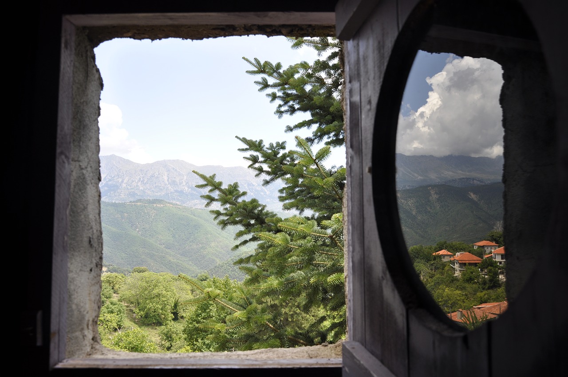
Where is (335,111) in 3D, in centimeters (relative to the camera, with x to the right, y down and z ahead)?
(48, -72, 317)

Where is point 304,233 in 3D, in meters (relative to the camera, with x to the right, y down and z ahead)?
(0.16, 0.35, 2.62)

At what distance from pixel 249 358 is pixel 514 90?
1411 millimetres

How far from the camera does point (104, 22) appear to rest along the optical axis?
48.3 inches

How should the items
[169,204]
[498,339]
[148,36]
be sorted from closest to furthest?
[498,339] < [148,36] < [169,204]

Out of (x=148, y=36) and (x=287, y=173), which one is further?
(x=287, y=173)

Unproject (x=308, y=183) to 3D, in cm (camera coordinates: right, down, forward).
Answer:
(22, -4, 305)

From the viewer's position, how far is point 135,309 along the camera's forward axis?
1873cm

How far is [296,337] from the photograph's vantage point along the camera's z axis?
3.16 m

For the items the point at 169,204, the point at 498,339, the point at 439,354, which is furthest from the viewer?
the point at 169,204

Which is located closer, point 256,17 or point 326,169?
point 256,17

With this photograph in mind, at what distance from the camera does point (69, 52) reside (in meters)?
1.21

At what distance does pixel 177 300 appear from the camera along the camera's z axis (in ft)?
59.7

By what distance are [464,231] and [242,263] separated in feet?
8.30

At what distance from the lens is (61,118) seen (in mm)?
1145

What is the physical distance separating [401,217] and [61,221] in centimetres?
121

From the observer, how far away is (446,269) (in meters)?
1.42

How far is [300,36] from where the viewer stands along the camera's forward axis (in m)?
1.41

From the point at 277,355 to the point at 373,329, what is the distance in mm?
683

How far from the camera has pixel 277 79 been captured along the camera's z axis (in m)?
3.29

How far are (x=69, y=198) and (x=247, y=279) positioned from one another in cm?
228

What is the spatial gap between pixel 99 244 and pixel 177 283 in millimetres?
20340

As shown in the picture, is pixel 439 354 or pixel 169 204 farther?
pixel 169 204
